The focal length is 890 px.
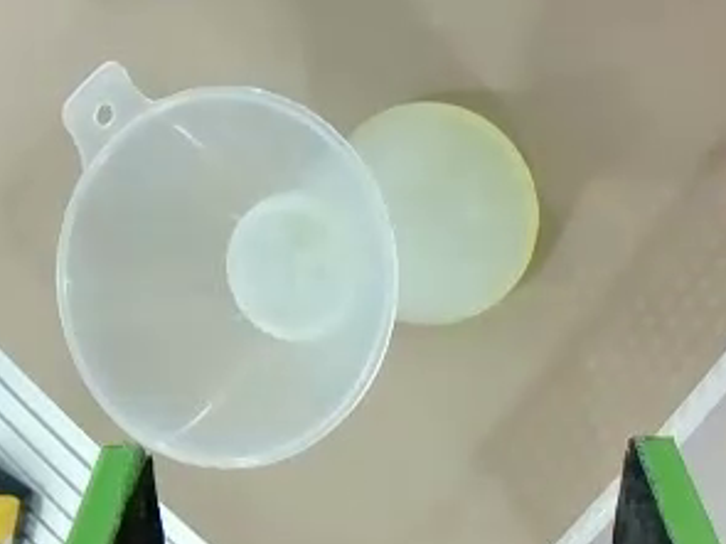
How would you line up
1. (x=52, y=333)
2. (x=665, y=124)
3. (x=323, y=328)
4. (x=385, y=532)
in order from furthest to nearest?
(x=52, y=333)
(x=385, y=532)
(x=665, y=124)
(x=323, y=328)

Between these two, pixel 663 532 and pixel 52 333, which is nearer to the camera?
pixel 663 532

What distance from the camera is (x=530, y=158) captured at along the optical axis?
16.22 inches

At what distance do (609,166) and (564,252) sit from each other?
46mm

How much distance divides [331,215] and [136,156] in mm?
61

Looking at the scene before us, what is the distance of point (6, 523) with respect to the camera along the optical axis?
0.719 meters

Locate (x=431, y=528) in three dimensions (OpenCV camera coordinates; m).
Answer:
(0.037, 0.136, 0.463)

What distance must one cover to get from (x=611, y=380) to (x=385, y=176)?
0.480 ft

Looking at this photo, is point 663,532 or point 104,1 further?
point 104,1

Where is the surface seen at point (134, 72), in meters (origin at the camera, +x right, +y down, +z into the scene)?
(-0.127, -0.110, 0.476)

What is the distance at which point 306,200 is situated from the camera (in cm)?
26.9

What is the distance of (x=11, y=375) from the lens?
2.403ft

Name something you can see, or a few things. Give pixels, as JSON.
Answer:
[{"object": "clear plastic funnel", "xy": [232, 269]}]

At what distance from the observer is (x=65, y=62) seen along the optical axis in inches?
19.35

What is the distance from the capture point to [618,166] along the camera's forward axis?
0.398 meters

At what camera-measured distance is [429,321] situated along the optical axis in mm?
423

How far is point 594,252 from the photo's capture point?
0.409m

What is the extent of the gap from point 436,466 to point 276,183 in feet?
0.782
